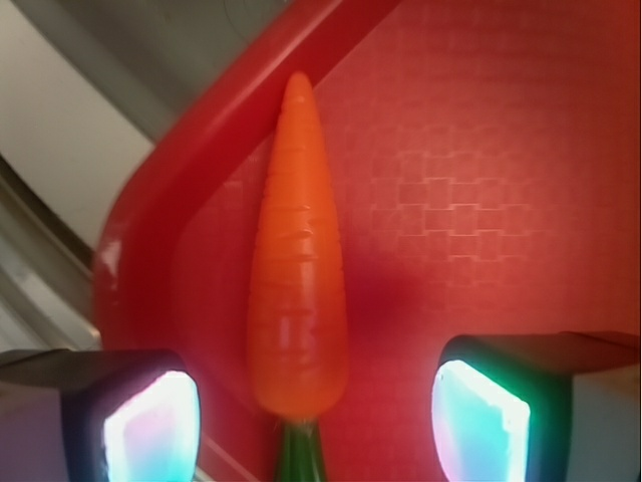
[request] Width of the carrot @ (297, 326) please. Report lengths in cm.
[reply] Approximately 2.6 cm.
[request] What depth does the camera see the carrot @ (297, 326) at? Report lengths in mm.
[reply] Approximately 91 mm.
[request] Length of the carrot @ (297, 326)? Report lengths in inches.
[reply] Approximately 4.1 in.
